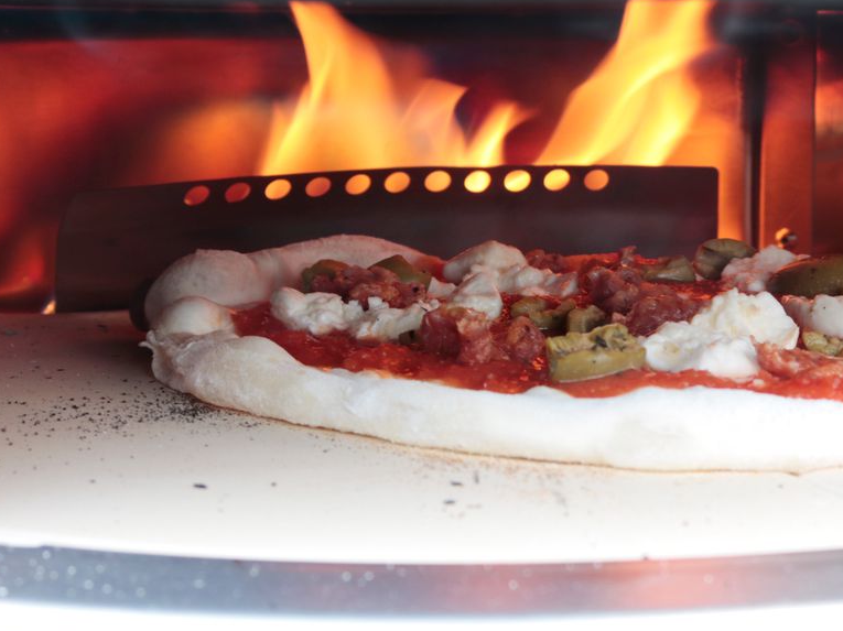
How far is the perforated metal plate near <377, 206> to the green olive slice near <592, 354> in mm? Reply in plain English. Straight-line distance, the perforated metal plate near <377, 206> to the green olive slice near <592, 354>: 197 mm.
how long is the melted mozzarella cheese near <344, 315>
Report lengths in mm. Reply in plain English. Tip to tip, the melted mozzarella cheese near <344, 315> measures about 38 mm.
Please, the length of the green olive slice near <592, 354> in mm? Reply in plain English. From one end to the other, the green olive slice near <592, 354> is roughly 23 mm.
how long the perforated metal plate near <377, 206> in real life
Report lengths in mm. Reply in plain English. Along its longest axis, the perforated metal plate near <377, 206> measures 206 mm.
